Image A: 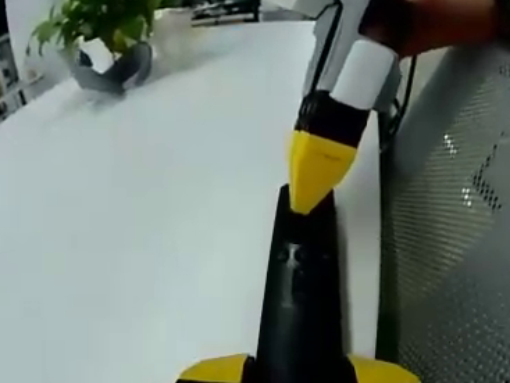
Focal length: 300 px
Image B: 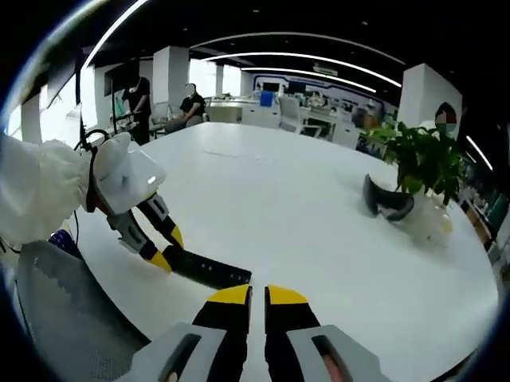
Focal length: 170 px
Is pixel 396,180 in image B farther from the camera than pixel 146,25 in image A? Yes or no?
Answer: yes
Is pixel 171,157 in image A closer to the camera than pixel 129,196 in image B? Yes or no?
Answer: no
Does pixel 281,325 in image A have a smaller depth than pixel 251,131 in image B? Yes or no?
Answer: yes
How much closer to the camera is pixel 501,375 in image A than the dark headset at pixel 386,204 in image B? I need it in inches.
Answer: 12
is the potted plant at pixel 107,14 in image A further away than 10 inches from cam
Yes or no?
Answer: yes
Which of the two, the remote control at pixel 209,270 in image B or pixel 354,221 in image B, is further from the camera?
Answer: pixel 354,221 in image B
